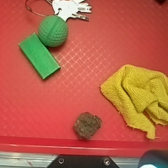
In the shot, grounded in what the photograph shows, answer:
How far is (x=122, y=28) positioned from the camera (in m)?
0.310

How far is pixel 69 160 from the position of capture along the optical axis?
0.250m

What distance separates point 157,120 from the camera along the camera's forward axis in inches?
11.04

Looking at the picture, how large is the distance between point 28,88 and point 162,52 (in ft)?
0.664

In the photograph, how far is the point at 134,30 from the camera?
1.024ft

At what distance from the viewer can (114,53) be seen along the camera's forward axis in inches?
11.87

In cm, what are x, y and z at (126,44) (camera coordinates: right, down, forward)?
(6.2, -5.8, 30.7)

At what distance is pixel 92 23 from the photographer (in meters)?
0.304

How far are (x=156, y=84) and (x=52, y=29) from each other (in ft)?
0.511

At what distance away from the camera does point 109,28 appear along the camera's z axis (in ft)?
1.007

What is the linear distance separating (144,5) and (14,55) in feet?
0.687

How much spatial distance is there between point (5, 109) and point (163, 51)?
0.245 metres

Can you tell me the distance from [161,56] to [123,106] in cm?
9.7

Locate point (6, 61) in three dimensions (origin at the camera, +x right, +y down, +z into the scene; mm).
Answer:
(-110, -33, 278)

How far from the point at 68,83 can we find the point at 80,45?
5.9 centimetres

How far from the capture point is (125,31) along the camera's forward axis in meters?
0.309

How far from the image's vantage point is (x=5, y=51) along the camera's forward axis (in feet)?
0.920

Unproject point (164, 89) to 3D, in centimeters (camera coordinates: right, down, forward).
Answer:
(10.8, 0.7, 28.4)
